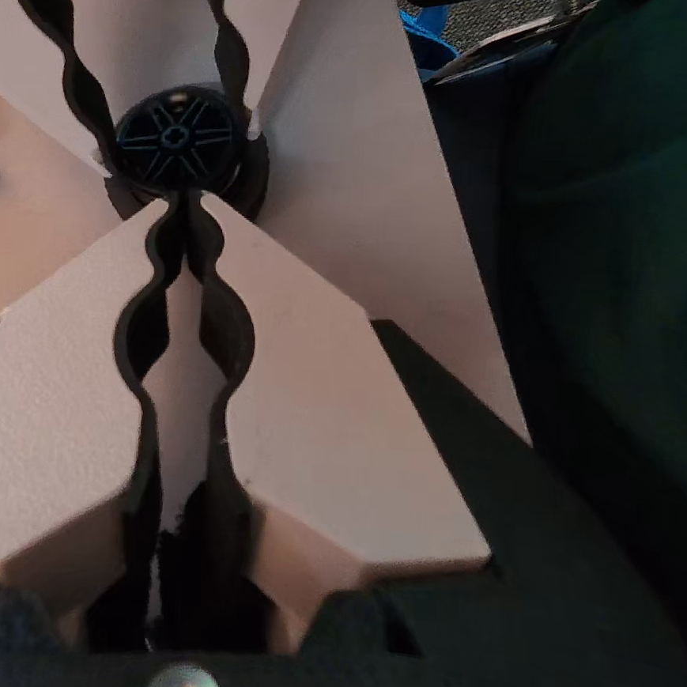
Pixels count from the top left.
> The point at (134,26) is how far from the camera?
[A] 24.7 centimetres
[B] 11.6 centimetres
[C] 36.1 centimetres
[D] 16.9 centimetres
D
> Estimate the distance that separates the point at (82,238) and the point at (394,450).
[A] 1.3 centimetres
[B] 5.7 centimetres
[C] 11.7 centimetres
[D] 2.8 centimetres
C
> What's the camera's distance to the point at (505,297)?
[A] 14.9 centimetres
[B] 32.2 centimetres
B
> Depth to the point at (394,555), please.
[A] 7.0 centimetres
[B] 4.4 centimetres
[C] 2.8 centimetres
A
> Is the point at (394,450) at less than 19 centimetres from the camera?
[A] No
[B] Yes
B
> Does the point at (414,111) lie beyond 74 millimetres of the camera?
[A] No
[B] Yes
B
